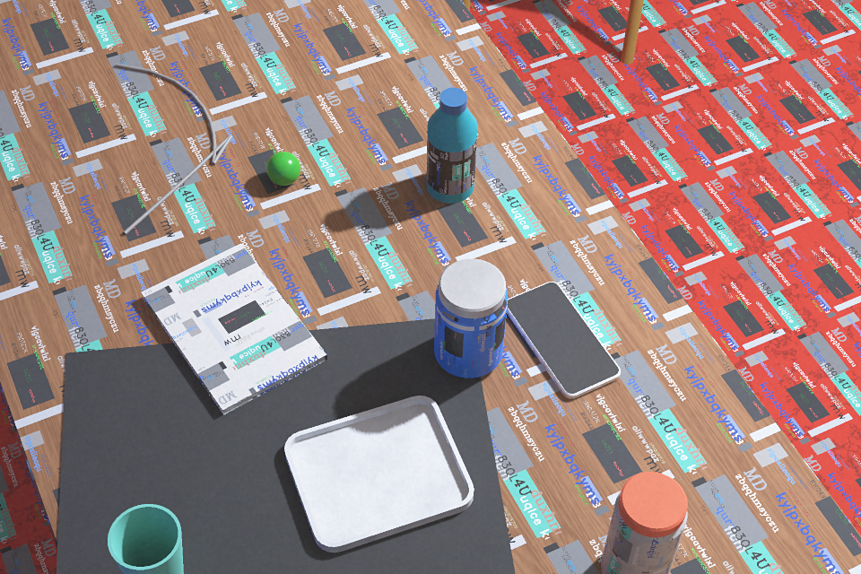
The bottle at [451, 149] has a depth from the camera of 1.54 m.
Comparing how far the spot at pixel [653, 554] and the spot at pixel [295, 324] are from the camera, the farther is the spot at pixel [295, 324].
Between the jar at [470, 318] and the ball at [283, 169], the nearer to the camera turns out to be the jar.
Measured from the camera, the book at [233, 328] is 1.49 m away.
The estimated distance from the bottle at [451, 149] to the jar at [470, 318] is 0.25 m.
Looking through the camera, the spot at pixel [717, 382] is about 1.47 m away.
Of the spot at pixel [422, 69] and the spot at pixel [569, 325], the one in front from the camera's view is the spot at pixel [569, 325].
